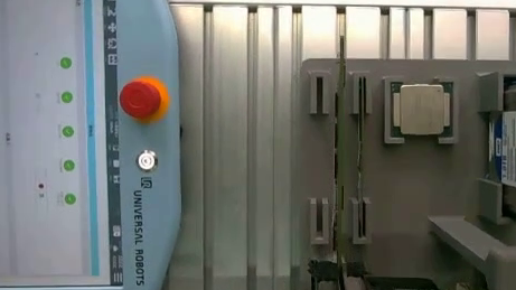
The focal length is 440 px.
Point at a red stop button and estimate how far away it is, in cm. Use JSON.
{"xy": [139, 99], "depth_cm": 33.6}
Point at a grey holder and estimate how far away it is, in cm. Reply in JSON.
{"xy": [513, 269], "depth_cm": 26.0}
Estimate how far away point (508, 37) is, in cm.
40.4
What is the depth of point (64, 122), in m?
0.36
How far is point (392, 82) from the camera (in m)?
0.38
